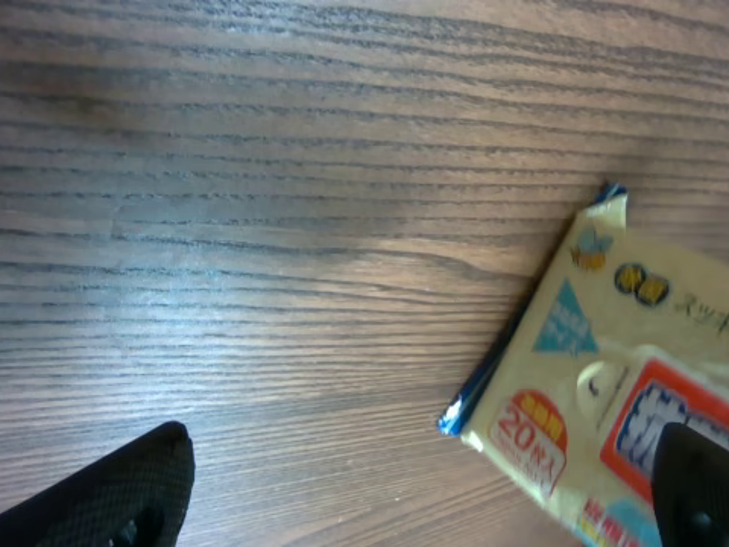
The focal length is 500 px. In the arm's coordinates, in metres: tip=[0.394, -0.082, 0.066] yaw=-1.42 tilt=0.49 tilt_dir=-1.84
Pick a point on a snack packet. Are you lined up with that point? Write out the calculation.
Snack packet: at (656, 341)
Going straight down, the gripper lands at: (301, 247)
Error right in the picture ≈ 0.109 m
Error up in the picture ≈ -0.038 m
Picture right, in the arm's axes = (cos(yaw), sin(yaw)) = (cos(-1.42), sin(-1.42)) = (0.150, -0.989)
Picture up, in the arm's axes = (-sin(yaw), cos(yaw)) = (0.989, 0.150)
Move = error right · picture right + error up · picture up = 0.109 · (0.150, -0.989) + (-0.038) · (0.989, 0.150) = (-0.021, -0.114) m
Target = tip + move = (0.394, -0.082) + (-0.021, -0.114) = (0.373, -0.196) m
Distance to move = √((-0.021)² + (-0.114)²) = 0.116 m
Lined up (within 0.02 m)? 0.116 ≥ 0.02, so no
